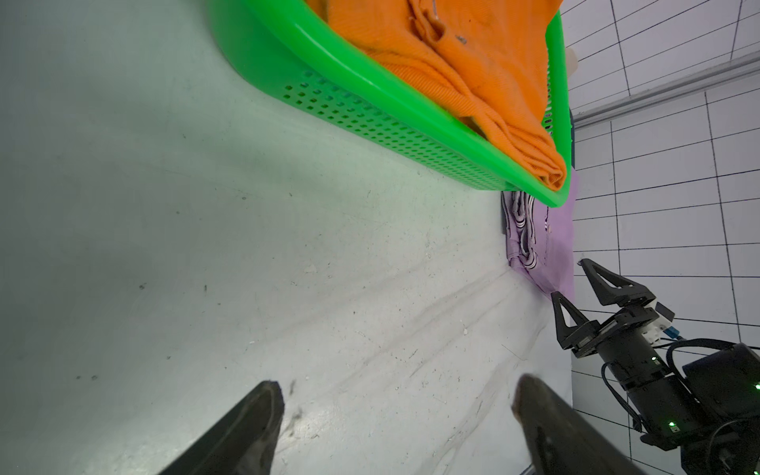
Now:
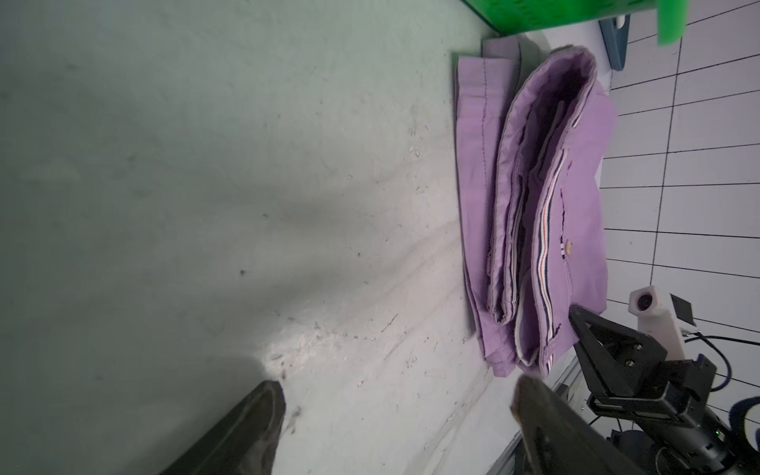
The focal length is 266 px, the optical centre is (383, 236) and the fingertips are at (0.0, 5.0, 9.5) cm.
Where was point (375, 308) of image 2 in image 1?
[406, 342]
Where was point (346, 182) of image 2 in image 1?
[381, 277]
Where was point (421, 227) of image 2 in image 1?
[430, 297]
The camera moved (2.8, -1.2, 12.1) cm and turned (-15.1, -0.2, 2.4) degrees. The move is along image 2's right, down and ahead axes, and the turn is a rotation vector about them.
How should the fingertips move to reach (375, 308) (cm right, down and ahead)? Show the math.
Match in image 1: (406, 342)
Lens distortion: small, but non-square pixels can throw off triangulation
Depth ~ 13.6 cm
Right of the camera ~ -0.4 cm
Down from the camera ~ 3.4 cm
From the fingertips = (right, down, depth) - fingertips = (-0.4, 3.4, 13.6) - (0.0, 5.0, 9.5) = (-0.4, -1.6, 4.1) cm
Between the fingers? no
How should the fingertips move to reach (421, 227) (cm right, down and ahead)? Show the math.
Match in image 1: (430, 297)
Lens distortion: small, but non-square pixels can throw off triangulation
Depth ~ 15.4 cm
Right of the camera = (x - centre x) * depth / focal length = (421 - 383) * 15.4 / 266 = 2.2 cm
Down from the camera = (y - centre y) * depth / focal length = (227 - 236) * 15.4 / 266 = -0.5 cm
From the fingertips = (right, down, depth) - fingertips = (2.2, -0.5, 15.4) - (0.0, 5.0, 9.5) = (2.2, -5.5, 5.9) cm
Between the fingers? no
